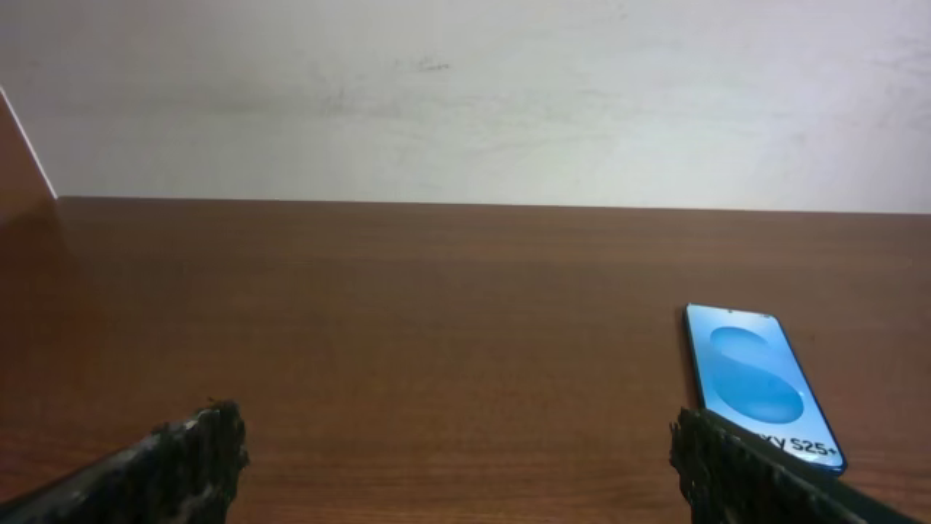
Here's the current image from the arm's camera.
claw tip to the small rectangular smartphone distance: 317 mm
